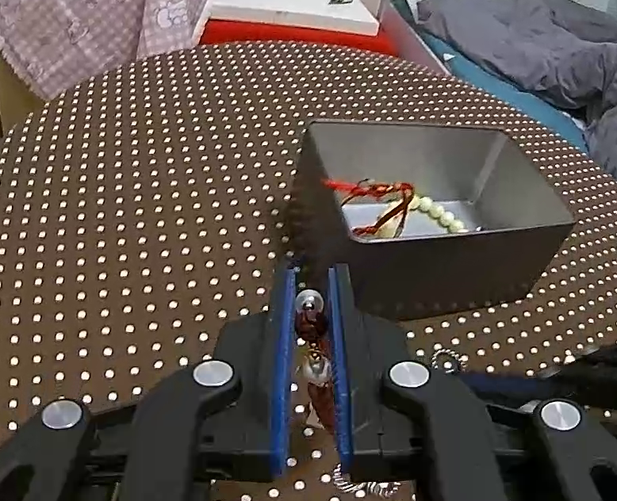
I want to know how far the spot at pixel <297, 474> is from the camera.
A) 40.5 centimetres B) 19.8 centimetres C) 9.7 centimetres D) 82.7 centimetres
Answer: B
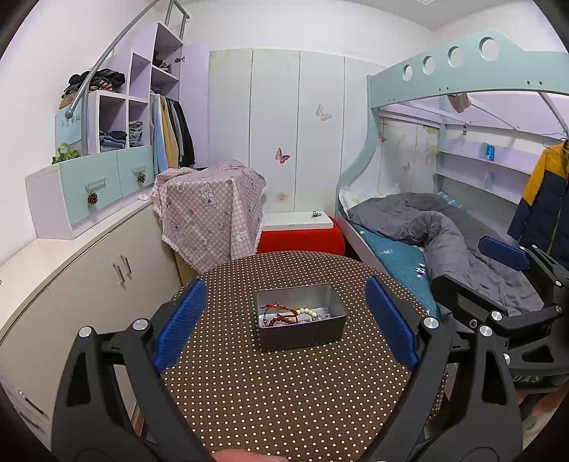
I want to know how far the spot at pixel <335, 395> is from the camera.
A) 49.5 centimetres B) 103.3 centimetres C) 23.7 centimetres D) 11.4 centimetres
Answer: C
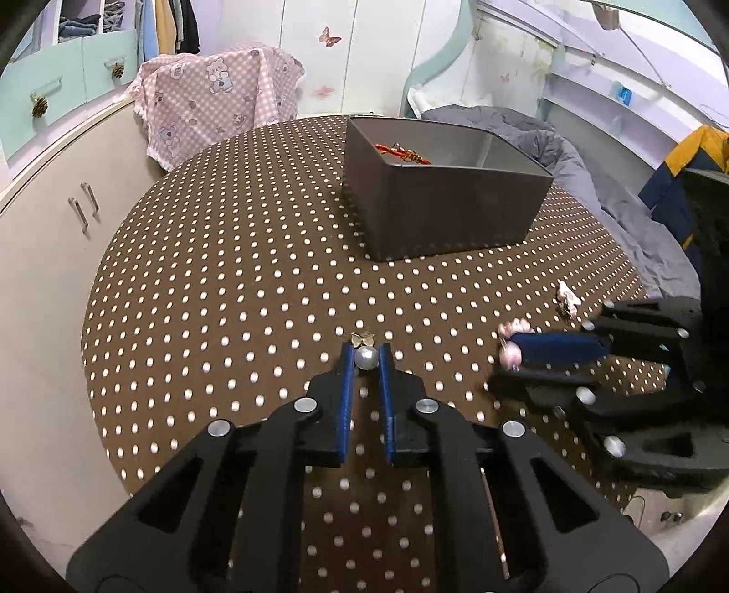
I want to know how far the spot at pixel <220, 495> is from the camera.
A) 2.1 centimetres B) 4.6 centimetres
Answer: B
